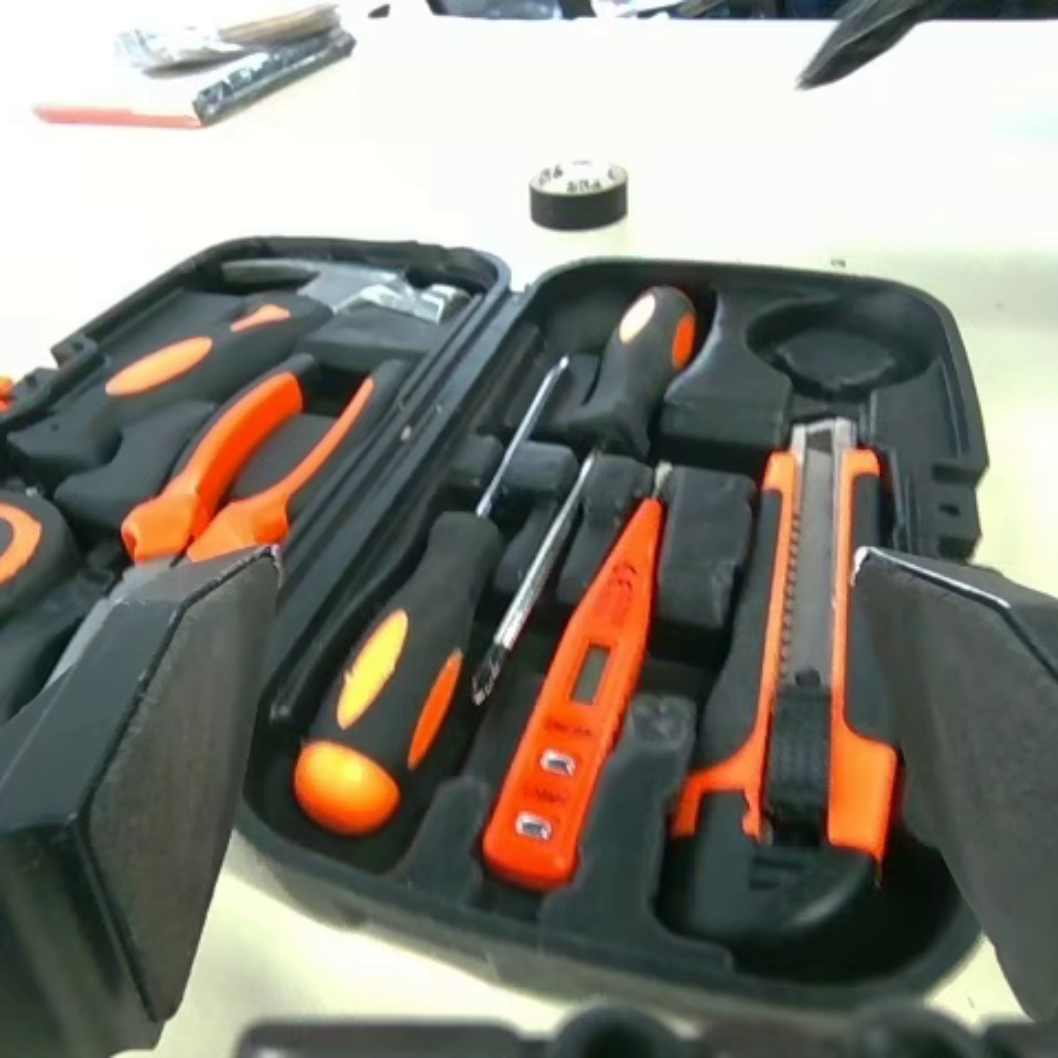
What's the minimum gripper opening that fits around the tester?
1.8 centimeters.
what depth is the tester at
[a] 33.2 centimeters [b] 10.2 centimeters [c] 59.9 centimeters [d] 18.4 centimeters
d
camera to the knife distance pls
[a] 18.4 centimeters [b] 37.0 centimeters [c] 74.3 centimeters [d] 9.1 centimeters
a
